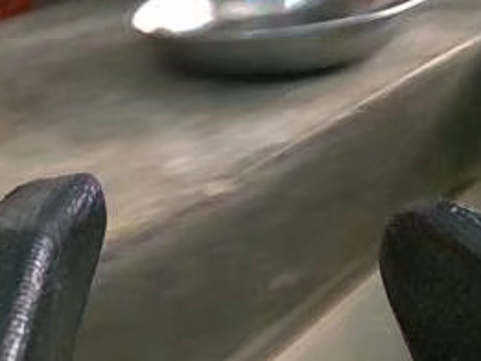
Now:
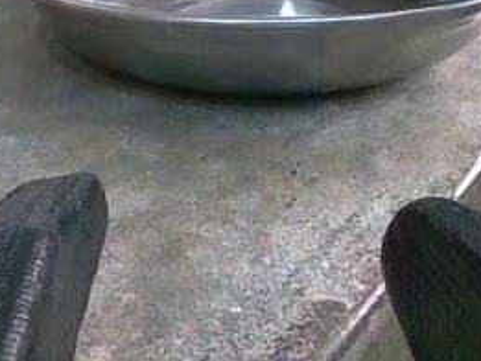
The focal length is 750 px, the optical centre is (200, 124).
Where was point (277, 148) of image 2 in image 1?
[270, 97]
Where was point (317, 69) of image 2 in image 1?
[293, 58]
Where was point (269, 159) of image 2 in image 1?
[265, 102]
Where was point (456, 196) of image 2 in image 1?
[354, 110]
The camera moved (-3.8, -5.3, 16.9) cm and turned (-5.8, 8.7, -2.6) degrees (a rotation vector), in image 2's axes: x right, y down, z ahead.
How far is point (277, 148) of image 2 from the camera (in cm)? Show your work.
Same point in image 1: (270, 97)
Lens distortion: small
With the camera's turn undone = (270, 97) rotated by (5.8, -8.7, 2.6) degrees = (159, 21)
Disparity in y = 21 - 148 = -127 px
Pixels from centre = 21 - 124 = -103 px
Depth = (focal length * move down - pixels from centre * move ahead) / disparity = (750 * (-5.3) - (-103) * 16.9) / (-127) = (-3975 - (-1740.7)) / (-127) = -2234.3 / (-127) = 17.6 cm
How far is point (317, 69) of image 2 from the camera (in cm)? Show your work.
Same point in image 1: (293, 58)
Lens distortion: small
With the camera's turn undone = (293, 58) rotated by (5.8, -8.7, 2.6) degrees = (184, -17)
Disparity in x = 184 - 317 = -133 px
Pixels from centre = 184 - 200 = -16 px
Depth = (focal length * move right - pixels from centre * move ahead) / disparity = (750 * (-3.8) - (-16) * 16.9) / (-133) = (-2850 - (-270.4)) / (-133) = -2579.6 / (-133) = 19.4 cm
